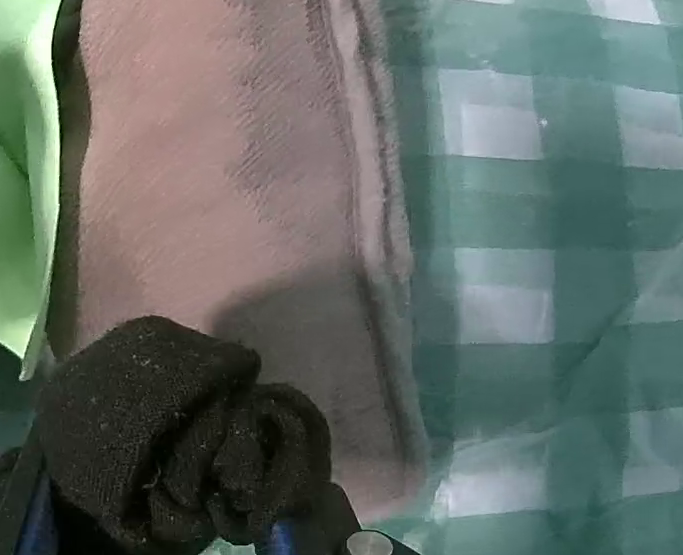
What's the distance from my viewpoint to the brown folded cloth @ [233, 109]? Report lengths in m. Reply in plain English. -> It's about 0.135 metres away.
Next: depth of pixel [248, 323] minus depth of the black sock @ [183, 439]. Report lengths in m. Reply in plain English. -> 0.059 metres behind.
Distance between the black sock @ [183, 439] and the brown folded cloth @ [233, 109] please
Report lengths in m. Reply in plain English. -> About 0.078 metres apart.
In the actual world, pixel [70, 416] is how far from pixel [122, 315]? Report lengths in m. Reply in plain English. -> They're about 0.055 metres apart.
